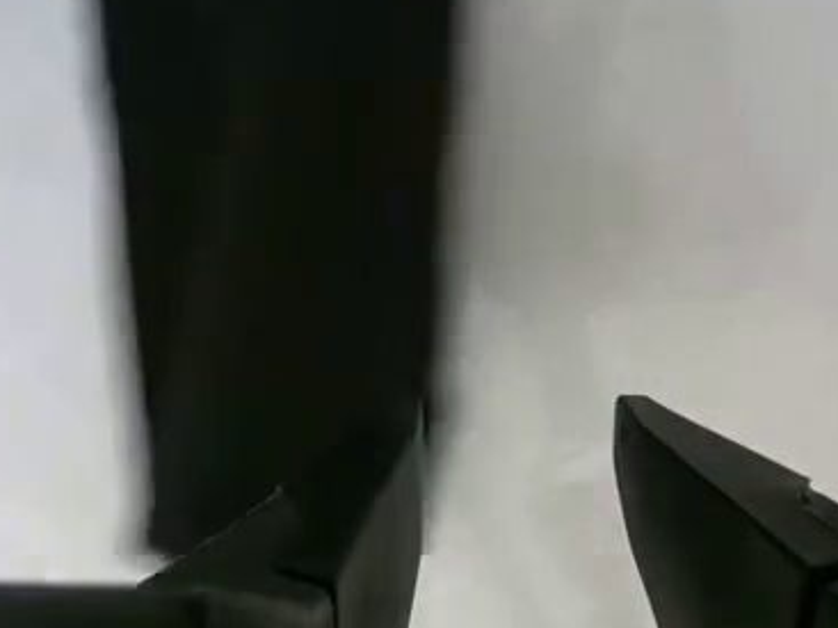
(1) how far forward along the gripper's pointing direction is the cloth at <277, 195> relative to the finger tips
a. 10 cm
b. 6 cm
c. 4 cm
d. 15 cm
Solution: a
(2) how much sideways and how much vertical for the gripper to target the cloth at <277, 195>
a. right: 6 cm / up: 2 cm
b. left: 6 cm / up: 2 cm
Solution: b
